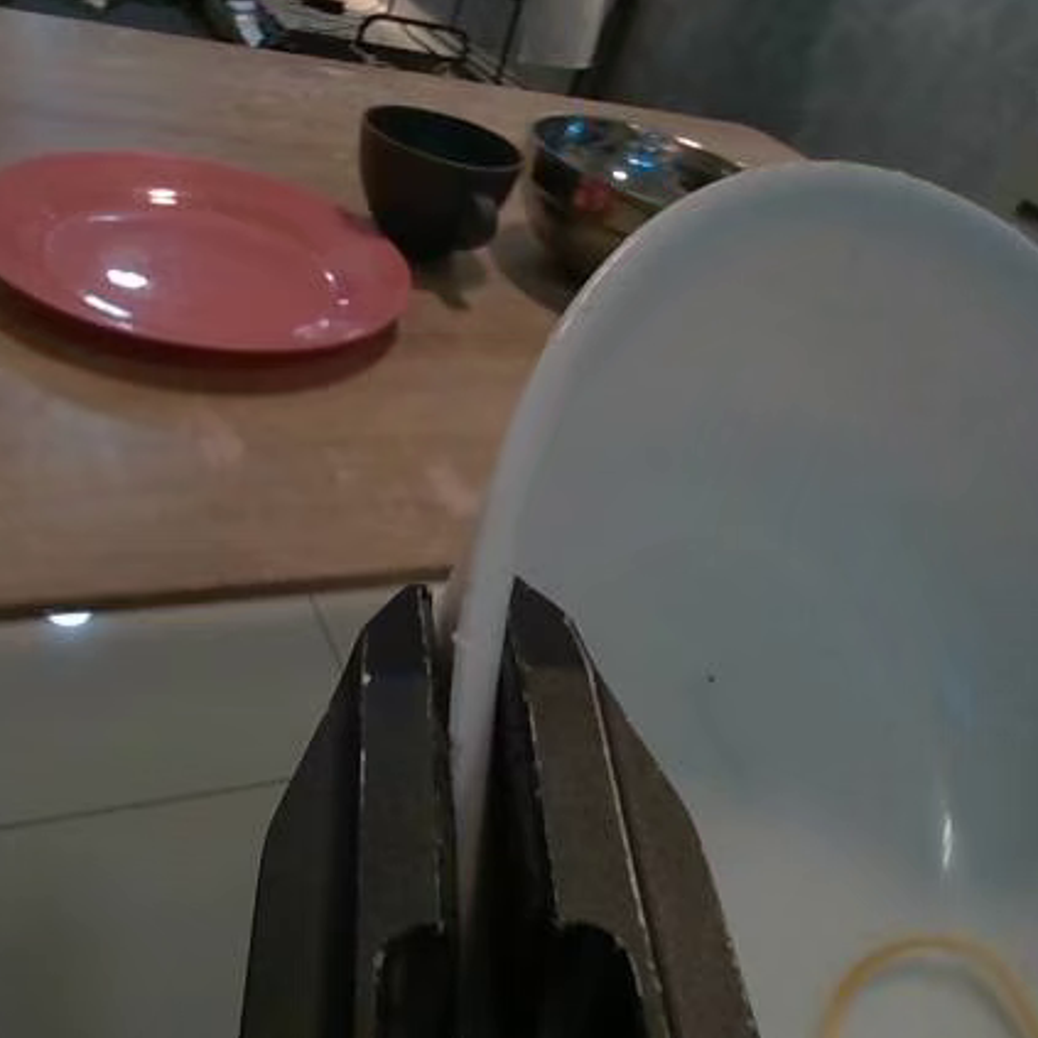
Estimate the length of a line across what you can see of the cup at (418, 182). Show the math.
Physical span: about 8.2 cm
Edge pixels: (359, 163), (496, 209)
Span in pixels = sqrt((496 - 359)^2 + (209 - 163)^2) = 145 px
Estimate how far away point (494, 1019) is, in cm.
7.3
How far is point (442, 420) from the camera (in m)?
0.402
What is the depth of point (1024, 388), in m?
0.144
